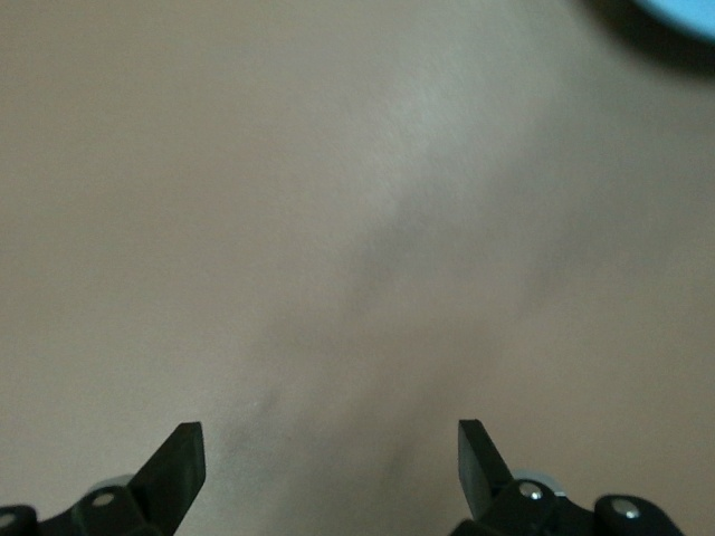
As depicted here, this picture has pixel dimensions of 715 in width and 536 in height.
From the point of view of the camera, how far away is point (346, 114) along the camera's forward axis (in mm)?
240

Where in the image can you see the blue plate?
[682,17]

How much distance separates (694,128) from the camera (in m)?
0.228

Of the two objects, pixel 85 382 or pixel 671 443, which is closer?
pixel 671 443

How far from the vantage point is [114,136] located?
0.249 meters

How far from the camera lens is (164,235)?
9.75 inches

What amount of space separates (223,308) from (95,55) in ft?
0.543

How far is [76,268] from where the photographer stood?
25.1cm

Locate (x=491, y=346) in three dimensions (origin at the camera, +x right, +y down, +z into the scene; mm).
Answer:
(72, 42, 237)

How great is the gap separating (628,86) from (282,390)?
9.91 inches

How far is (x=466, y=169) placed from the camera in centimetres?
23.6

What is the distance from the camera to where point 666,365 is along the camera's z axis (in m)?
0.231

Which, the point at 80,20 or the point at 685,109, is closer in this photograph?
the point at 685,109

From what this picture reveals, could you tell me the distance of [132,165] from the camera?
9.78 inches

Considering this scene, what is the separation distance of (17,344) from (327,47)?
0.825ft

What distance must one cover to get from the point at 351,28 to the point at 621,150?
16.2 centimetres

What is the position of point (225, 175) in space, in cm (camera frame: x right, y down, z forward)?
(-7.7, -5.3, 24.5)
